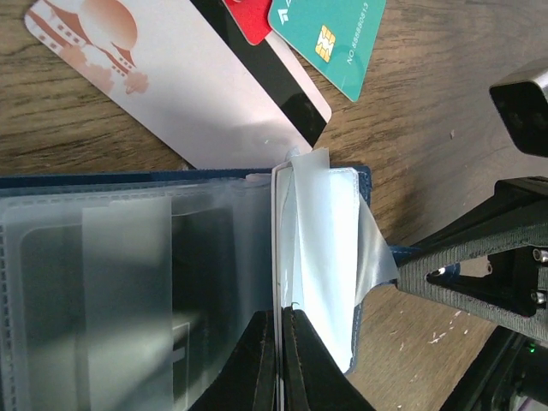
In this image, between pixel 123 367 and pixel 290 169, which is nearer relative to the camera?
pixel 123 367

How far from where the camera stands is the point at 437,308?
0.240 meters

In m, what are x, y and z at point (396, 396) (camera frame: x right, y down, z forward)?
(0.078, 0.123, 0.217)

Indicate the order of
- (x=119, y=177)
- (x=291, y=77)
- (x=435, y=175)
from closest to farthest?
(x=119, y=177)
(x=291, y=77)
(x=435, y=175)

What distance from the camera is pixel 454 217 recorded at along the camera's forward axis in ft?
0.766

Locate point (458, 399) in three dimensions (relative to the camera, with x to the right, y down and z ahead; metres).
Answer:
(0.172, 0.181, 0.315)

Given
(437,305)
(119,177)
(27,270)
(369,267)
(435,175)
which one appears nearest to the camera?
(27,270)

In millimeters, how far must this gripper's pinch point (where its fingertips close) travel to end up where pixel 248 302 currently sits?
16

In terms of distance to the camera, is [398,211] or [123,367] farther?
[398,211]

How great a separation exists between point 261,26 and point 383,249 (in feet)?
0.338

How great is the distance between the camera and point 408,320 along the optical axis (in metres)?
0.211

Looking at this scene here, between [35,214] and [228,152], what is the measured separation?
0.056 m

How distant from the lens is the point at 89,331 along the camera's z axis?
0.240ft

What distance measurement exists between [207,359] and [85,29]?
9.2 cm

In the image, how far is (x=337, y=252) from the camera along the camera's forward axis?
0.132m

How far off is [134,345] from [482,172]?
268mm

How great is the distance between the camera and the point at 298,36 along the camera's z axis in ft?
0.377

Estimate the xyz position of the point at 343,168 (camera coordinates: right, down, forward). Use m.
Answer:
(0.026, -0.016, 0.133)

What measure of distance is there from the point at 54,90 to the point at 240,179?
0.052m

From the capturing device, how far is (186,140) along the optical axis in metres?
0.096

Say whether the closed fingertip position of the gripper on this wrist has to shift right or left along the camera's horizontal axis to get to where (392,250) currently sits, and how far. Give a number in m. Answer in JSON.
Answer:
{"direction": "right", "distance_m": 0.058}

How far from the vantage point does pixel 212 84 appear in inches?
3.90

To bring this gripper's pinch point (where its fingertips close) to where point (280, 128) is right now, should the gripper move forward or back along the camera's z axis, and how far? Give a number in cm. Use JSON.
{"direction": "forward", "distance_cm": 2.3}

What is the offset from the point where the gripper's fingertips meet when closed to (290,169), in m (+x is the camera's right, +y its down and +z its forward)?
(0.003, -0.047, 0.009)

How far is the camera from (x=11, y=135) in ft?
0.233

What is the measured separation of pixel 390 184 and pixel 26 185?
152 mm

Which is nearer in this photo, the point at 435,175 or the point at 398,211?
the point at 398,211
